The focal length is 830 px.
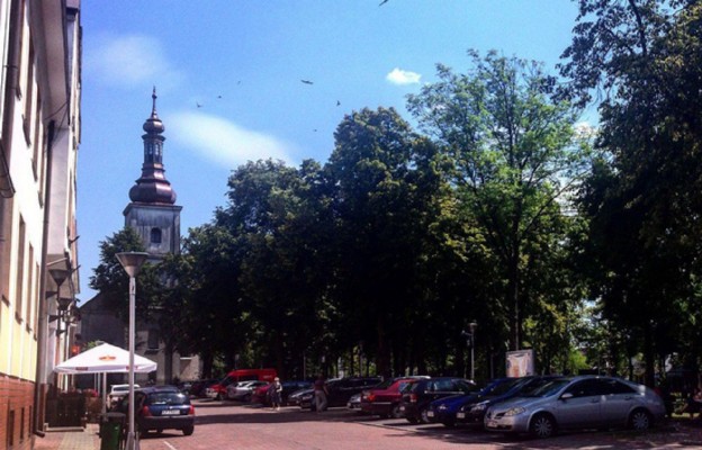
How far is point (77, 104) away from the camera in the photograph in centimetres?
3400

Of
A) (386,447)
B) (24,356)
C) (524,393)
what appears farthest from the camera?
(524,393)

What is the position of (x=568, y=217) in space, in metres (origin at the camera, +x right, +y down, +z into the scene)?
(10.88, -0.37, 41.66)

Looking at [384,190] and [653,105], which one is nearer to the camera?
[653,105]

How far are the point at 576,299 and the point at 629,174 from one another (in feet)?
83.2

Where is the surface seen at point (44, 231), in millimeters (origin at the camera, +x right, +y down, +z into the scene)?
(-7791, 157, 21172)

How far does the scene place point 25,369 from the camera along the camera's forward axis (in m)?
17.5

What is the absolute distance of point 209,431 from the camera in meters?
28.2

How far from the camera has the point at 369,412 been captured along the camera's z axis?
34406mm

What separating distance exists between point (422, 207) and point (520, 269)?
25.3 ft

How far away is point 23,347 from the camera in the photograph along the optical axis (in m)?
16.8

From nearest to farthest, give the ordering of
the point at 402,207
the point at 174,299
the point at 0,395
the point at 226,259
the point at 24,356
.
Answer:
1. the point at 0,395
2. the point at 24,356
3. the point at 402,207
4. the point at 226,259
5. the point at 174,299

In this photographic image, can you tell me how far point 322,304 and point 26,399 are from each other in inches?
1135

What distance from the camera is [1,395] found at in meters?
11.9

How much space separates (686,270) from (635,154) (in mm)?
12774

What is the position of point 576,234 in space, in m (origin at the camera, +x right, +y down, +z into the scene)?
(11.02, 0.47, 40.69)

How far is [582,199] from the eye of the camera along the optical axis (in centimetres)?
3803

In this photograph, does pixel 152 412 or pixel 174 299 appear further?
pixel 174 299

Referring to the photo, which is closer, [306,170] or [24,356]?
[24,356]

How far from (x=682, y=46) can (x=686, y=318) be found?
20.4 meters

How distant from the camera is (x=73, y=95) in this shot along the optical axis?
28.5m

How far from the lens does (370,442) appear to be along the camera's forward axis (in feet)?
71.9

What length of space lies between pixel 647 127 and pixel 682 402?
1782 centimetres
